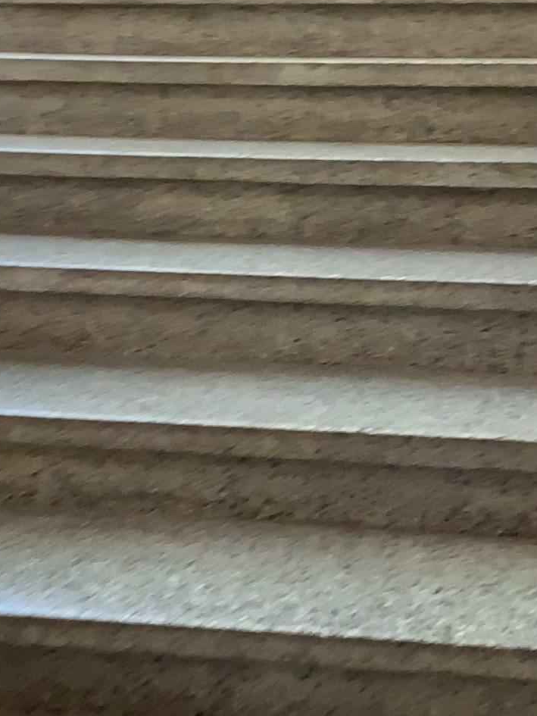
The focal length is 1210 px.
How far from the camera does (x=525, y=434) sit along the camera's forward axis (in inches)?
66.8

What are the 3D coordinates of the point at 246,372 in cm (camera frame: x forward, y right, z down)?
(198, -4, 2)

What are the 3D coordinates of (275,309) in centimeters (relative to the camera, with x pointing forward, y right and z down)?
(198, 1, -8)

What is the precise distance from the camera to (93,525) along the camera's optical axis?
5.62 feet

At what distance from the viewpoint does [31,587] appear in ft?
5.05

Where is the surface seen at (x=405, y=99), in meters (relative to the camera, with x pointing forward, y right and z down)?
(2.51, 0.28, -0.53)

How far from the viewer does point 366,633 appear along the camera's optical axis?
56.8 inches

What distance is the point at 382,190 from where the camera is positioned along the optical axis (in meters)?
2.20

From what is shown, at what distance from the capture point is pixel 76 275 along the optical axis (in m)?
1.98

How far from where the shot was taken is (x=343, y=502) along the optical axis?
5.62ft

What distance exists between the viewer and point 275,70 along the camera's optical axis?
254 centimetres

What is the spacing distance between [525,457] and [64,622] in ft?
2.19

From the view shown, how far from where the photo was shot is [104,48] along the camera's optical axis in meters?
2.62
